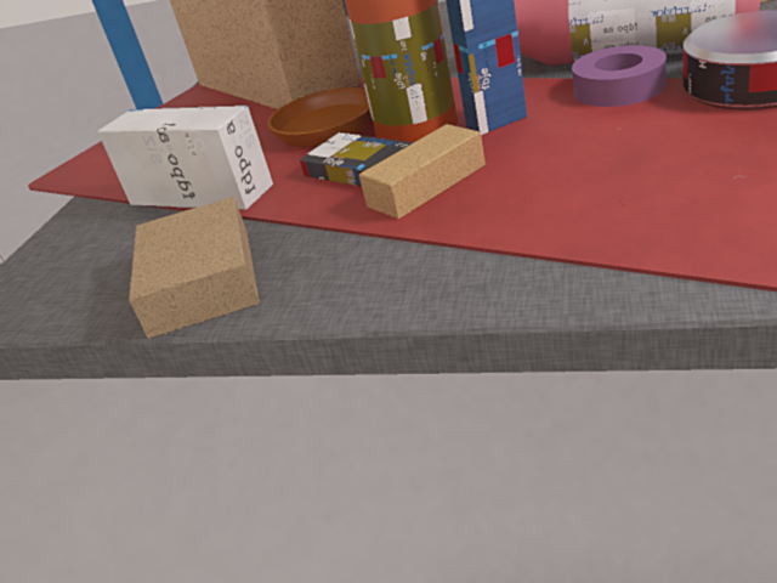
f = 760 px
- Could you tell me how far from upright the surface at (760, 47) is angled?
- 89°
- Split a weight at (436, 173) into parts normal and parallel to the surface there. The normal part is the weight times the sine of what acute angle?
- 0°
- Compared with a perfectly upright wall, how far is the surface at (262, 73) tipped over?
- 0°
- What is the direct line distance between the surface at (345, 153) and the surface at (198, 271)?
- 15.4 centimetres
